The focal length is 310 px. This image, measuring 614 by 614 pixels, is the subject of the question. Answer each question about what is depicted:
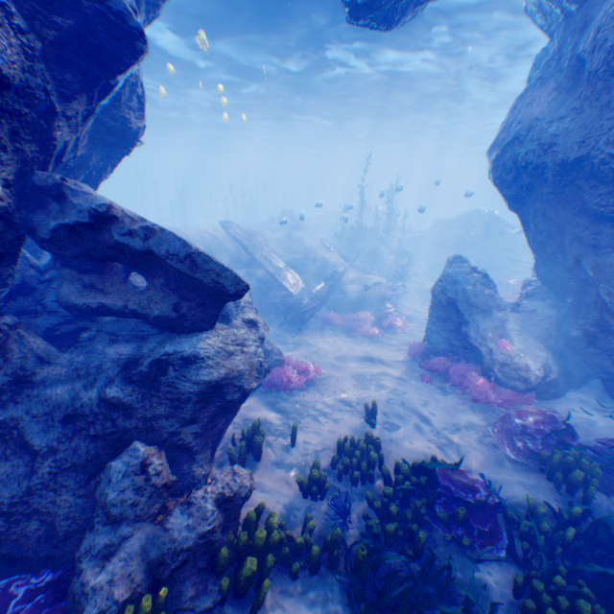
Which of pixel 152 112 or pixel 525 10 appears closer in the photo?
pixel 525 10

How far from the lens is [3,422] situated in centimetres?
414

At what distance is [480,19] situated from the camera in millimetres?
13141

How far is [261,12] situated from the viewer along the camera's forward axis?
43.1 feet

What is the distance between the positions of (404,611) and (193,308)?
16.7 ft

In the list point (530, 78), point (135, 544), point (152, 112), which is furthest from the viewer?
point (152, 112)

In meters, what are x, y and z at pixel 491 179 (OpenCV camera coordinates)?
(6.18, -4.25, 10.27)

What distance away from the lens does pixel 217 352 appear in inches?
210

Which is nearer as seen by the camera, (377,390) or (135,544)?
(135,544)

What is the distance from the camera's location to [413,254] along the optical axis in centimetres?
3095

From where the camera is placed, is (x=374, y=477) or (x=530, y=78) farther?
(x=530, y=78)

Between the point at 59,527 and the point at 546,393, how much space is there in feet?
37.2

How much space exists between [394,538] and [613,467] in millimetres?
4892

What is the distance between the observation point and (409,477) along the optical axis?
19.2 ft

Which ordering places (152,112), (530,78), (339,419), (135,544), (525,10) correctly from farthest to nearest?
(152,112)
(530,78)
(525,10)
(339,419)
(135,544)

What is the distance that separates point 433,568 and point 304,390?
5.09m

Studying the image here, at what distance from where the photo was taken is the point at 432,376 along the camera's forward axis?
10102 mm

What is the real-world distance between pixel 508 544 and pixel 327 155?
6234 centimetres

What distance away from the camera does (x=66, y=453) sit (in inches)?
166

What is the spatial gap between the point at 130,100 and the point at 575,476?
39.8ft

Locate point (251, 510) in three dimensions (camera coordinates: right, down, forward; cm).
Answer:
(-83, 306, 461)

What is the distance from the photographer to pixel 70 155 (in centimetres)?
546

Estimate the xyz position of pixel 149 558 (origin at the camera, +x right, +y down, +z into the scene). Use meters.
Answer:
(-1.91, 3.05, 3.71)
